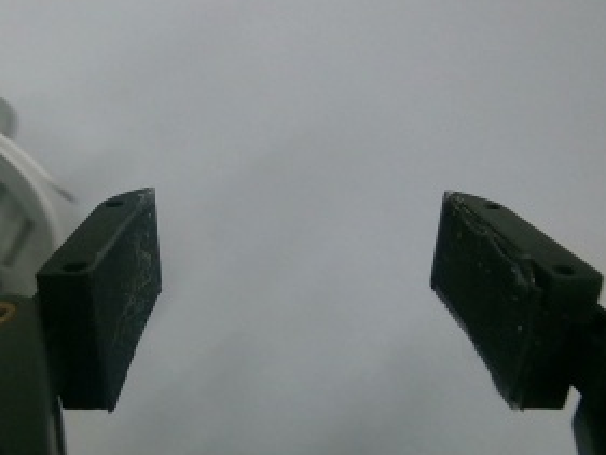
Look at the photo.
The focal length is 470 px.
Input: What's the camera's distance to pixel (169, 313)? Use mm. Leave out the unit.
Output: 188
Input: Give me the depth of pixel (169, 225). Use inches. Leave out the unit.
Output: 7.9
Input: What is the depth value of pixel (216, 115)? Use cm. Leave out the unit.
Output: 22.0
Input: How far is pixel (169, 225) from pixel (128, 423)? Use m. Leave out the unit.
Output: 0.081
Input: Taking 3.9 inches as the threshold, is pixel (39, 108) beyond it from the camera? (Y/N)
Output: Y.
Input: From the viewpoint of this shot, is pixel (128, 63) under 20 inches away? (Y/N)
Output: Y.
